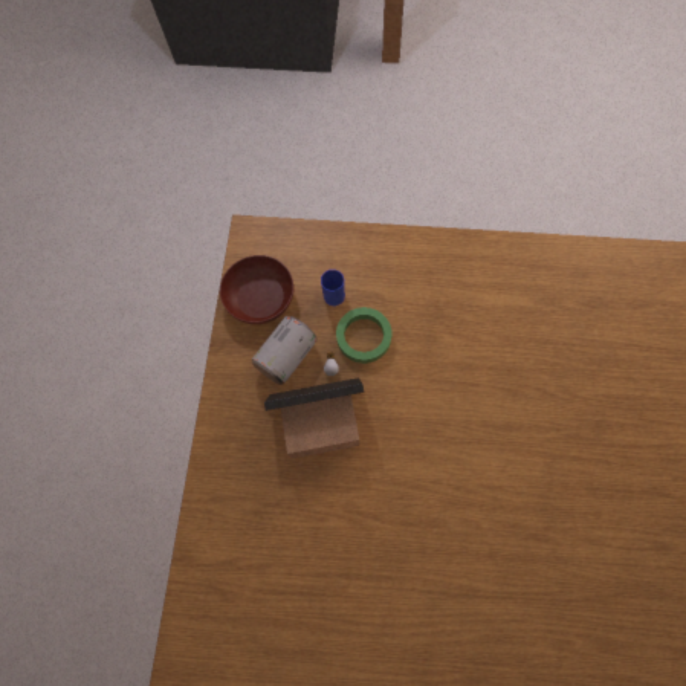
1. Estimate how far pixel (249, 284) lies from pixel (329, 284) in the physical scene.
about 16 centimeters
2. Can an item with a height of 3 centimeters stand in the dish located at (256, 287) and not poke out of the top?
yes
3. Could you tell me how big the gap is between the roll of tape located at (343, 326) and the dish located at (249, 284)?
about 10 centimeters
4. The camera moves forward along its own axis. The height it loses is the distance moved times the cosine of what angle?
about 19 degrees
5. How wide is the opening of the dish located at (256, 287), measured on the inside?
about 14 centimeters
